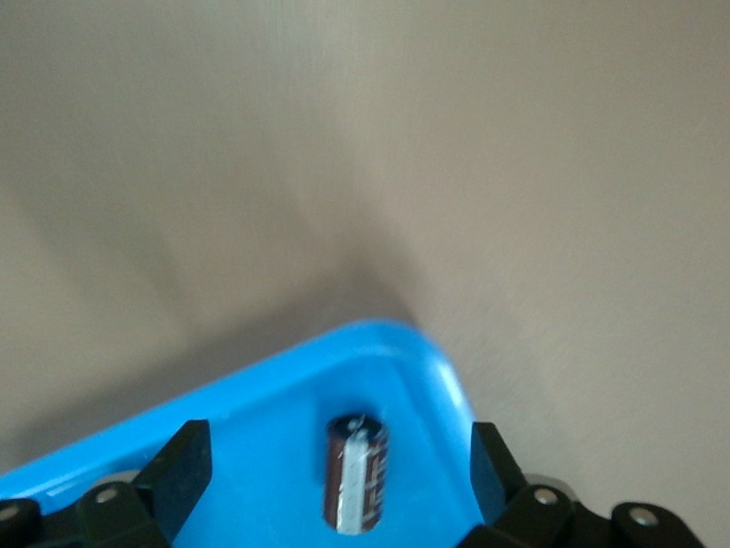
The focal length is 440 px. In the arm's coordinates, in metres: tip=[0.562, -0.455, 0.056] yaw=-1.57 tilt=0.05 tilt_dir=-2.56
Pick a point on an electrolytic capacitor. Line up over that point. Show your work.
Electrolytic capacitor: pixel (356, 436)
Where the gripper would land: (344, 390)
Gap right in the image ≈ 0.006 m
Gap up in the image ≈ -0.017 m
Image right, in the arm's axes = (cos(yaw), sin(yaw)) = (cos(-1.57), sin(-1.57)) = (0.001, -1.000)
Image up, in the arm's axes = (-sin(yaw), cos(yaw)) = (1.000, 0.001)
Move = gap right × image right + gap up × image up = 0.006 × (0.001, -1.000) + (-0.017) × (1.000, 0.001) = (-0.017, -0.006) m
New position = tip + move = (0.562, -0.455) + (-0.017, -0.006) = (0.545, -0.461) m
Distance to move = √((-0.017)² + (-0.006)²) = 0.018 m
Lined up before the move (within 0.02 m)? 0.018 < 0.02, so yes
